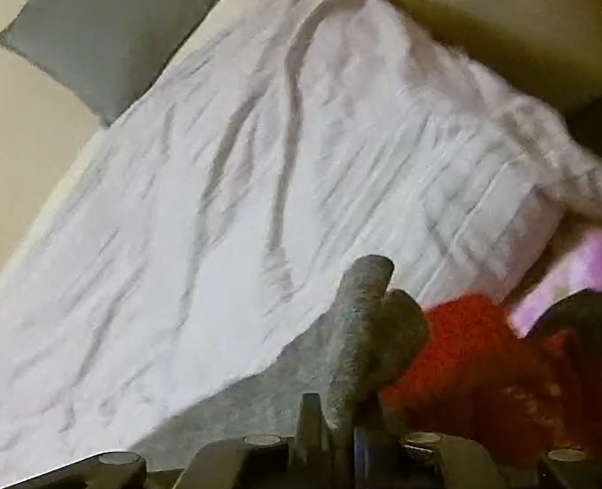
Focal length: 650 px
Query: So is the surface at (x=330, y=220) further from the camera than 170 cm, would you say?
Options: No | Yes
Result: No
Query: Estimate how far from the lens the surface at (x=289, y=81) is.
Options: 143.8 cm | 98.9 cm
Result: 98.9 cm
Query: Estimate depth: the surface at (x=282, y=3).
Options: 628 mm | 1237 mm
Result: 1237 mm
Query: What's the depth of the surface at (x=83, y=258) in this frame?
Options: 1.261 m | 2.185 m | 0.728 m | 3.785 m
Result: 1.261 m
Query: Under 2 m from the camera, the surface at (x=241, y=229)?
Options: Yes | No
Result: Yes
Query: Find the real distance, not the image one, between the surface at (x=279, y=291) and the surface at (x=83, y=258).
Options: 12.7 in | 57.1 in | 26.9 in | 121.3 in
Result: 26.9 in
